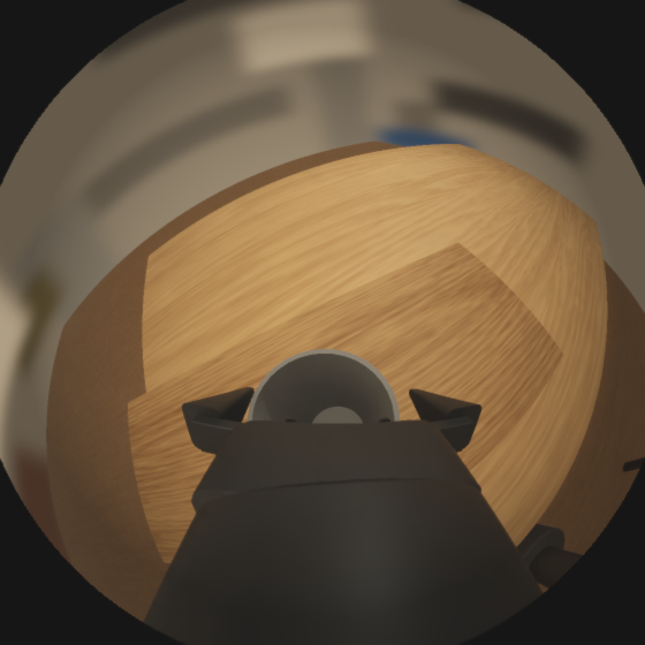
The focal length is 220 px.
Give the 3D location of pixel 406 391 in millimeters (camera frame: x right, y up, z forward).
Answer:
(87, -72, 208)

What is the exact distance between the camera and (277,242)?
0.386 metres

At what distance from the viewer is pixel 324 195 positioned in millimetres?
475

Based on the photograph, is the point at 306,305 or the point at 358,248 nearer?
the point at 306,305

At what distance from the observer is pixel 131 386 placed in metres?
1.295

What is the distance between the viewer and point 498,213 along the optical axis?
0.366 m

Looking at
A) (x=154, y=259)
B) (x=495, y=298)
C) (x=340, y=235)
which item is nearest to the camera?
(x=495, y=298)

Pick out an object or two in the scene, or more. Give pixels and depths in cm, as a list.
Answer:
- cup (324, 391): 17.4 cm

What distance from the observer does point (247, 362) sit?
25.6cm

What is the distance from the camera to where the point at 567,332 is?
0.617ft

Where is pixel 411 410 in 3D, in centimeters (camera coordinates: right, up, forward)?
(9.1, -8.9, 19.6)

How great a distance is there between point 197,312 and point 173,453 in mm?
222

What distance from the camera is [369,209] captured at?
1.340ft

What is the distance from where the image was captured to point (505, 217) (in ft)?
1.171

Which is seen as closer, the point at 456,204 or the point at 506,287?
the point at 506,287

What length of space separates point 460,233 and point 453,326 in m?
0.224

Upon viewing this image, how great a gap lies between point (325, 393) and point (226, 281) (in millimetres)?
274

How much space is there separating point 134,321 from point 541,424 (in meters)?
2.791
